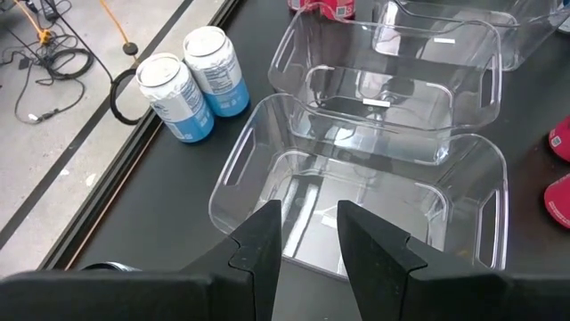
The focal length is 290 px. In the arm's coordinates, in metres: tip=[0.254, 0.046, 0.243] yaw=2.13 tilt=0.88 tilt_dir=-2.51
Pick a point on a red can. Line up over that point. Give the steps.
Red can: pixel (553, 197)
Spot straight below the gripper: (317, 293)
Gap right in the picture ≈ 0.278 m
Gap up in the picture ≈ 0.093 m
Picture right, in the arm's axes = (cos(yaw), sin(yaw)) = (cos(2.13), sin(2.13)) = (-0.531, 0.848)
Picture up, in the arm's axes = (-sin(yaw), cos(yaw)) = (-0.848, -0.531)
Move = gap right · picture right + gap up · picture up = 0.278 · (-0.531, 0.848) + 0.093 · (-0.848, -0.531) = (-0.226, 0.186) m
Target = tip + move = (0.254, 0.046) + (-0.226, 0.186) = (0.028, 0.232) m
Length of the move = √((-0.226)² + 0.186²) = 0.293 m
Lined up to begin with (within 0.02 m)? 0.293 ≥ 0.02, so no
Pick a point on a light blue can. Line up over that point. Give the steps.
Light blue can: pixel (210, 58)
Spot straight below the gripper: (317, 293)
Gap right in the picture ≈ -0.116 m
Gap up in the picture ≈ 0.253 m
Picture right, in the arm's axes = (cos(yaw), sin(yaw)) = (cos(2.13), sin(2.13)) = (-0.531, 0.848)
Picture up, in the arm's axes = (-sin(yaw), cos(yaw)) = (-0.848, -0.531)
Move = gap right · picture right + gap up · picture up = -0.116 · (-0.531, 0.848) + 0.253 · (-0.848, -0.531) = (-0.153, -0.233) m
Target = tip + move = (0.254, 0.046) + (-0.153, -0.233) = (0.101, -0.187) m
Length of the move = √((-0.153)² + (-0.233)²) = 0.279 m
Lined up to begin with (within 0.02 m)? 0.279 ≥ 0.02, so no
